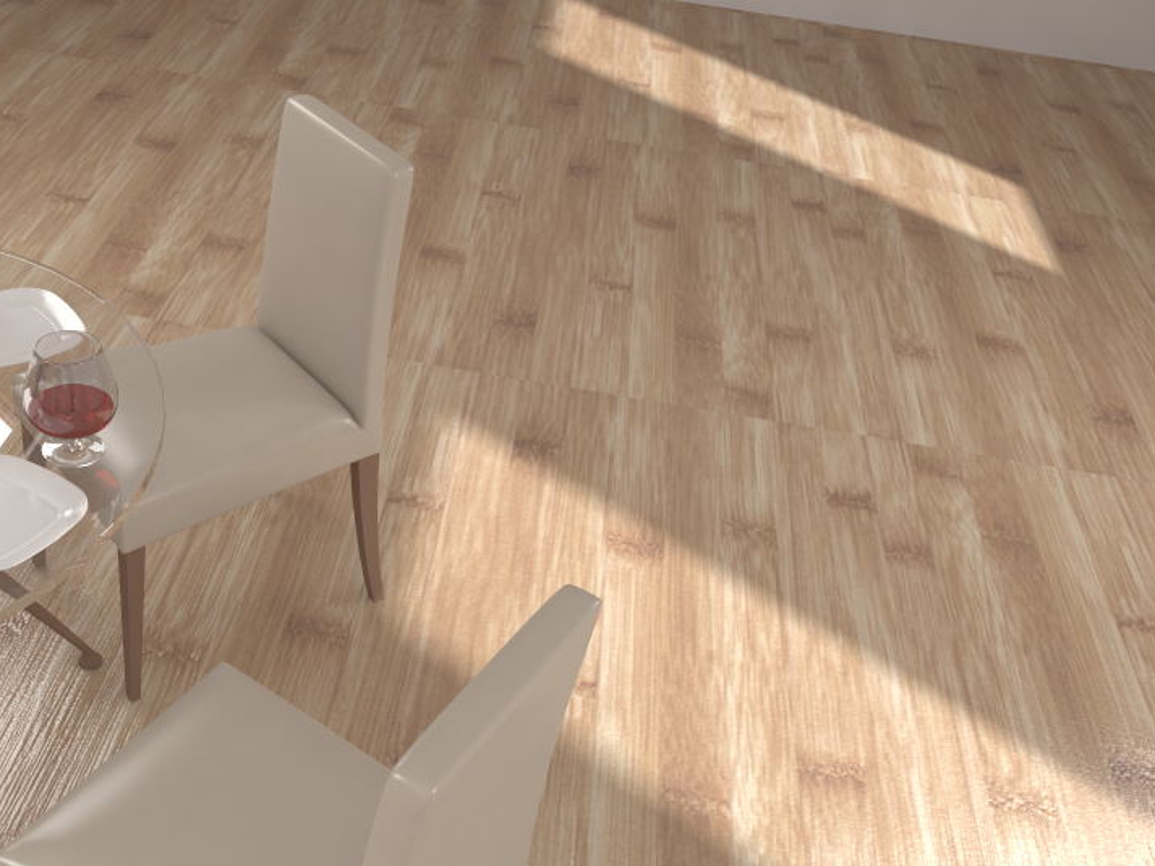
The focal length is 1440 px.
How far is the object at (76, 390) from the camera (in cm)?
210.5
